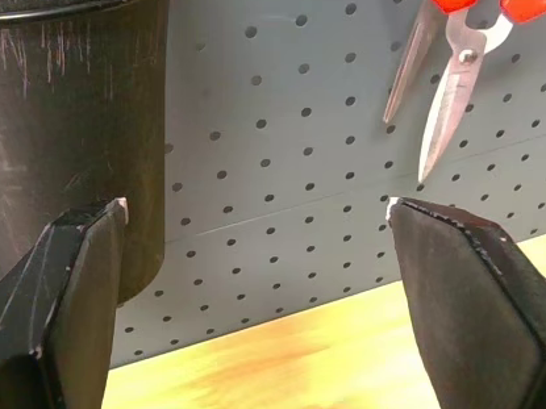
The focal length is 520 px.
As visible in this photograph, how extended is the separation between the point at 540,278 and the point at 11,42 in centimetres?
11.4

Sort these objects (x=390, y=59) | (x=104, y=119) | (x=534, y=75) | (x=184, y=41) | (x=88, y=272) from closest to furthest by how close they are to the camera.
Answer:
(x=88, y=272) < (x=104, y=119) < (x=184, y=41) < (x=390, y=59) < (x=534, y=75)

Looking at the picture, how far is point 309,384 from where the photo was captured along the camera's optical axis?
1.058ft

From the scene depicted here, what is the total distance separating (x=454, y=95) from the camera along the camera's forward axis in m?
0.26

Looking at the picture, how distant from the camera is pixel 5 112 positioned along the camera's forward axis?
12.4 cm

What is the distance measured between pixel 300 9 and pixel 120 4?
0.13 metres

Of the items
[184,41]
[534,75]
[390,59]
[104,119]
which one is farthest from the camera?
[534,75]

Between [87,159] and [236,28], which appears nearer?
[87,159]

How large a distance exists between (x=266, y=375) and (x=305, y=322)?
0.148 ft

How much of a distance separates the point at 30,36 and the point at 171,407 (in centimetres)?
26.5

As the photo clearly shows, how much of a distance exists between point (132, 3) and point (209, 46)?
10.8 centimetres

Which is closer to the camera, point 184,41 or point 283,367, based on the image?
point 184,41

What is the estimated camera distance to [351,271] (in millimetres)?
365

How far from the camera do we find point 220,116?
255mm

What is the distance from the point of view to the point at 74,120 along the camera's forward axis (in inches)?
5.24

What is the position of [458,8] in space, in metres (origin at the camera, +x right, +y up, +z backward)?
(0.076, 0.081, -0.216)

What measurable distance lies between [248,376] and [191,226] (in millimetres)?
106

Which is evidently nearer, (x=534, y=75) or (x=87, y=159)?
(x=87, y=159)

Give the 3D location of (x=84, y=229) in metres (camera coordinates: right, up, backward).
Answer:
(-0.030, -0.004, -0.079)

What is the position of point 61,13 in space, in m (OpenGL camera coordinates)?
(-0.048, 0.044, -0.112)

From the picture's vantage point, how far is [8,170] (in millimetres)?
137

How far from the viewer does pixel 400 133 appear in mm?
303

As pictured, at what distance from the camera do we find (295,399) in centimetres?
31.7
